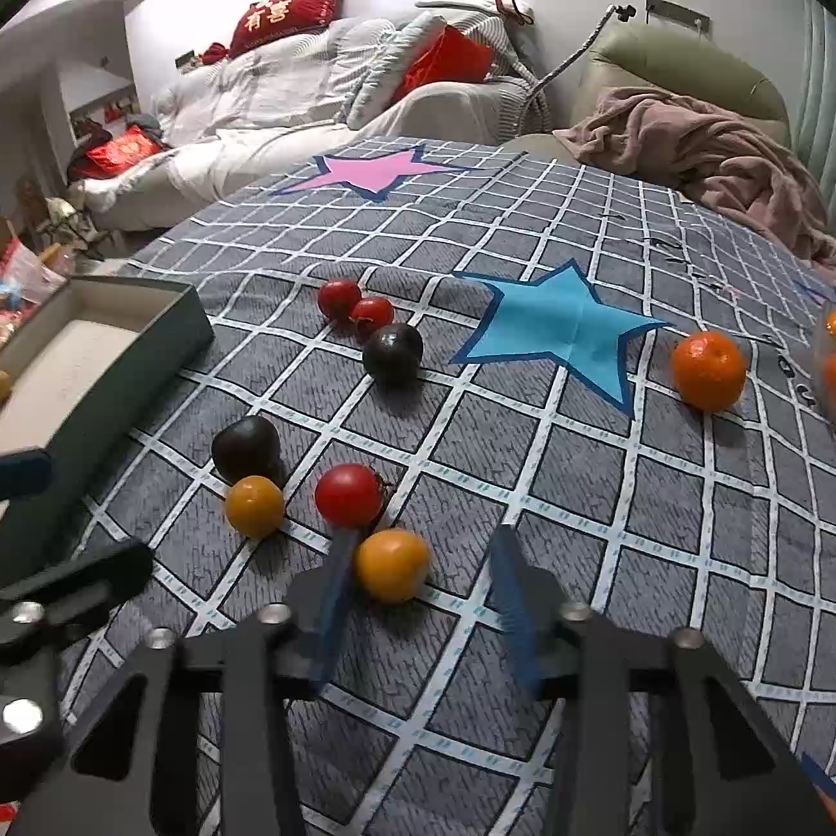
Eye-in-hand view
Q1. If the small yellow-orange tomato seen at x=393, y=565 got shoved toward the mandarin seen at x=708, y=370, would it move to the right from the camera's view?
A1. yes

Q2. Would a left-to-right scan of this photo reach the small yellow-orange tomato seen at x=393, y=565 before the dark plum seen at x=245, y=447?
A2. no

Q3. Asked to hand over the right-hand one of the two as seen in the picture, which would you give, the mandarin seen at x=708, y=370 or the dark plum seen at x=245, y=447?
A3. the mandarin

